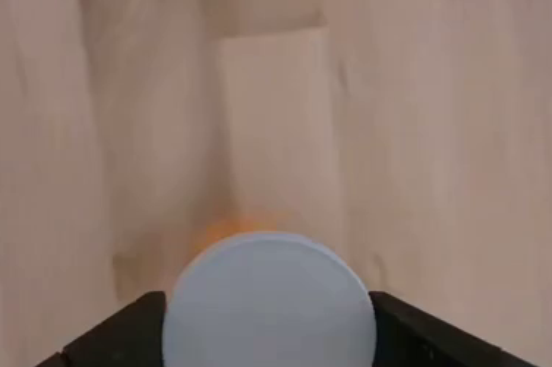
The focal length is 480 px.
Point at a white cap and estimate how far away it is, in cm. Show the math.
Position in the image: (270, 322)
Endpoints: (163, 334), (375, 334)
Span in pixels = 375 − 163 = 212 px
Physical span ≈ 4.3 cm
Depth = focal length × physical span ÷ span in pixels = 480 × 4.3 ÷ 212 = 9.7 cm
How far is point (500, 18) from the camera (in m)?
0.184
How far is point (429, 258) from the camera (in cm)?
18.9
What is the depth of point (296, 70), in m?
0.183
